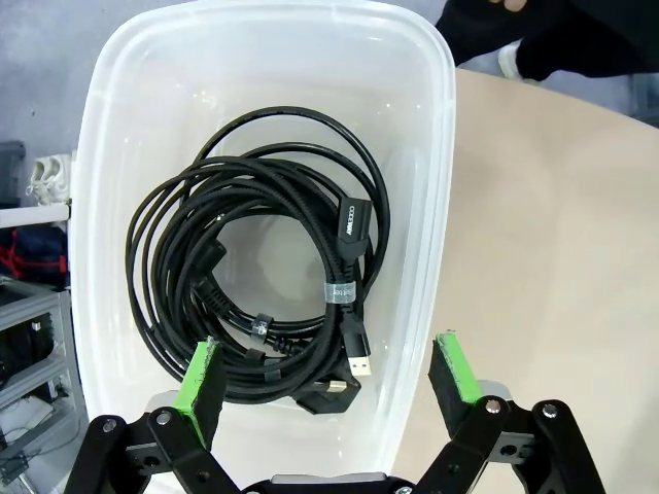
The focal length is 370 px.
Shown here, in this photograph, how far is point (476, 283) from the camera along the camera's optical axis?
0.285 meters

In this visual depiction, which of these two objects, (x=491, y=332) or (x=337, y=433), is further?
(x=337, y=433)

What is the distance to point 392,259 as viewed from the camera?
24.9 centimetres

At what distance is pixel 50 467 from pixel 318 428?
64.79 inches

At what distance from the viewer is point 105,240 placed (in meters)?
0.215

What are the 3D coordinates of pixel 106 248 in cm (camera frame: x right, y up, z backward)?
(-14.7, 0.3, -21.7)

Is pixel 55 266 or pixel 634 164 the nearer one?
pixel 634 164

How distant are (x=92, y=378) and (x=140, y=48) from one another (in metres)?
0.221

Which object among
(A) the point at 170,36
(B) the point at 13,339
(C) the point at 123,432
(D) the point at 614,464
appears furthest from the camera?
(B) the point at 13,339

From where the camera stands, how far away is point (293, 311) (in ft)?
0.967

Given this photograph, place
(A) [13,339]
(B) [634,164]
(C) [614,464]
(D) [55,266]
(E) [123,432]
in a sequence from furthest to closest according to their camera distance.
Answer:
(D) [55,266] → (A) [13,339] → (C) [614,464] → (B) [634,164] → (E) [123,432]

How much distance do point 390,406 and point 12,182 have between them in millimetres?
1949

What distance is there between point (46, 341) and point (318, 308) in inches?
56.79

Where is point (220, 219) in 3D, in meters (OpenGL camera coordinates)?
(-0.069, 0.022, -0.234)

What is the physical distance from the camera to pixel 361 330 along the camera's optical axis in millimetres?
210

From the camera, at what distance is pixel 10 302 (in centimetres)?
104.6

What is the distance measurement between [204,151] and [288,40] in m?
0.107

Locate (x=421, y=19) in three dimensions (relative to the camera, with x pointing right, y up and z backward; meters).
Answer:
(0.047, 0.118, -0.159)

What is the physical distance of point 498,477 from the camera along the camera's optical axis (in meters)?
0.307

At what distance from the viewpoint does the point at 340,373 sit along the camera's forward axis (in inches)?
9.57

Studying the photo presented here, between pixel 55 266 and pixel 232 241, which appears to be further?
pixel 55 266

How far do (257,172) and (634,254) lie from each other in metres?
0.331

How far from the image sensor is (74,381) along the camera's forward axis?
122.9 cm
